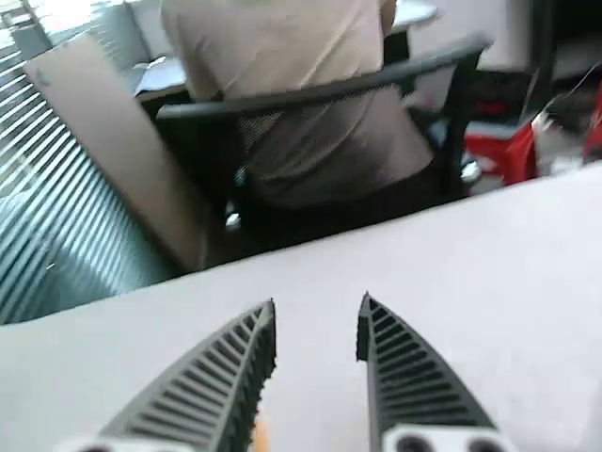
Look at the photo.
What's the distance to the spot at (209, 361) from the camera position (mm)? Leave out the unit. 98
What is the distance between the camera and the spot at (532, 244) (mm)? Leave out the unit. 472
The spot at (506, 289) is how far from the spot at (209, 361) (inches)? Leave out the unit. 15.9
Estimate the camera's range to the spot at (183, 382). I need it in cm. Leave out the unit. 9.2
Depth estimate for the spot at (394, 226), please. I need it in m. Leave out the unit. 0.556
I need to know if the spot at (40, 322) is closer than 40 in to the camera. Yes.
